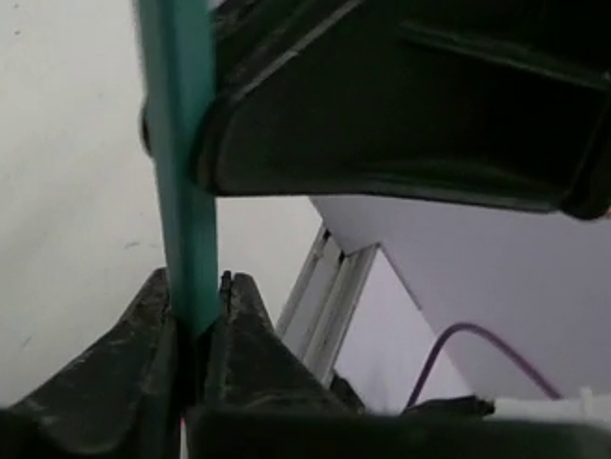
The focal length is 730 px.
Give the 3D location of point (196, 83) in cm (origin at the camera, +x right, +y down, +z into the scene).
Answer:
(-1.3, -1.7, 8.6)

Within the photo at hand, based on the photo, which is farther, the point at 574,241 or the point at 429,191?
the point at 574,241

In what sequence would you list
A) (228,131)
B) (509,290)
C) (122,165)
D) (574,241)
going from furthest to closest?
(509,290) → (574,241) → (122,165) → (228,131)

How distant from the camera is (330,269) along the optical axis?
0.73 m

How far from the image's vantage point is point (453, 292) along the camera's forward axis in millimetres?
806

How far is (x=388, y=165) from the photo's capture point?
0.12 m

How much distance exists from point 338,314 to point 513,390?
0.28m

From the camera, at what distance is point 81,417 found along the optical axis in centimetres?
7.4

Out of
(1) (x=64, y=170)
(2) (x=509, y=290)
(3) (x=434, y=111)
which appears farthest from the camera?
(2) (x=509, y=290)

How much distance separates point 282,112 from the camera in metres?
0.10

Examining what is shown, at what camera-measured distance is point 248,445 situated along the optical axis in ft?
0.12

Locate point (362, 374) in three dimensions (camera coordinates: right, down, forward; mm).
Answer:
(51, 132, 686)

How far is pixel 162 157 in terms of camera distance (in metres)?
0.09

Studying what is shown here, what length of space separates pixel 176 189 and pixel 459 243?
2.291 ft

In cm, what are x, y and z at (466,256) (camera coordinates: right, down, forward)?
(16.5, 2.7, 77.8)

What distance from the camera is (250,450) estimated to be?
0.116 feet

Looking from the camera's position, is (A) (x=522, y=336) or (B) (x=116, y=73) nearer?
(B) (x=116, y=73)

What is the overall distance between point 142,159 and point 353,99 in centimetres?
44.7

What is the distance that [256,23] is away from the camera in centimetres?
9.5

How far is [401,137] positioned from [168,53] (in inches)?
1.82

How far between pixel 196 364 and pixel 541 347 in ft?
2.45

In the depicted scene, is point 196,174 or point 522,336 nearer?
point 196,174
